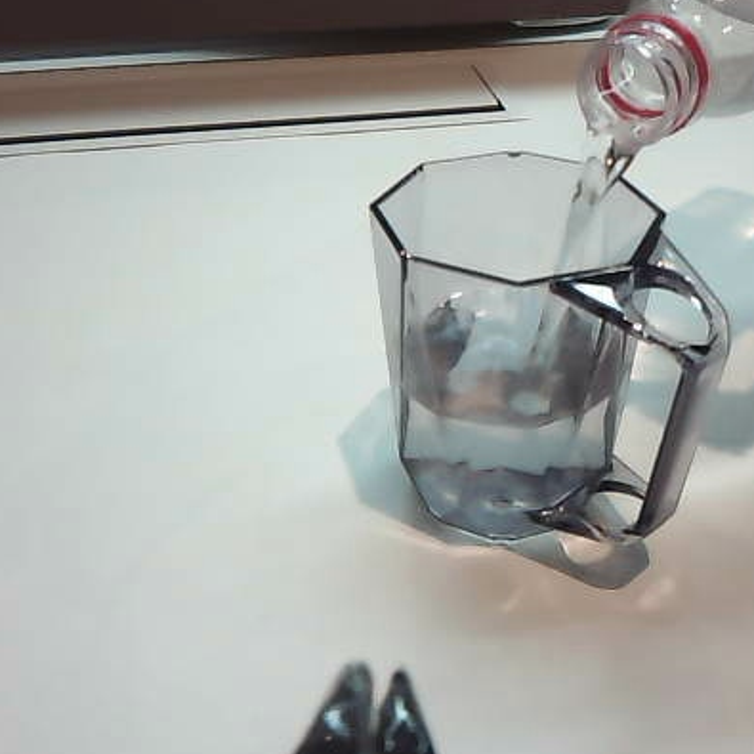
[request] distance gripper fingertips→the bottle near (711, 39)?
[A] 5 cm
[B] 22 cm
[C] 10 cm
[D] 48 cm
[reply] [B]
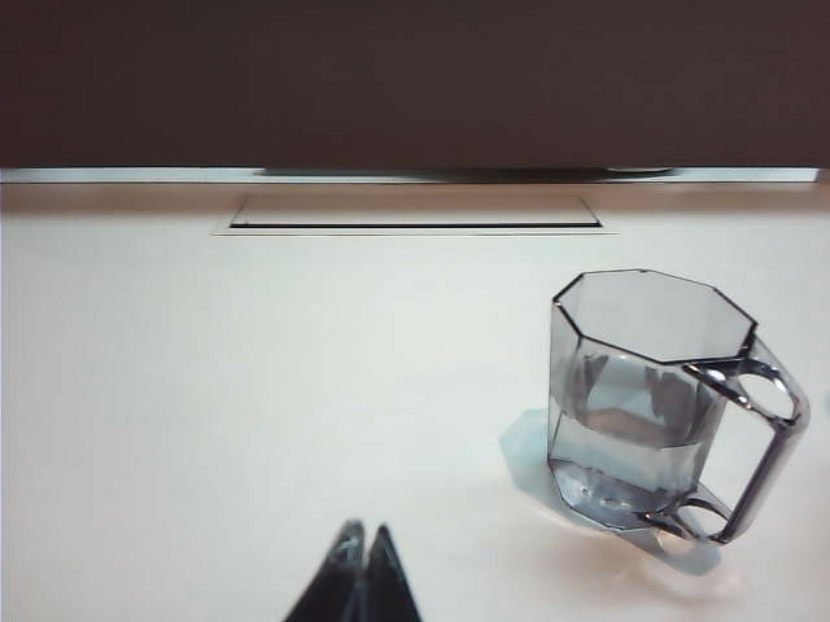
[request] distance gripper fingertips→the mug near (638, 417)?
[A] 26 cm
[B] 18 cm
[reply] [B]
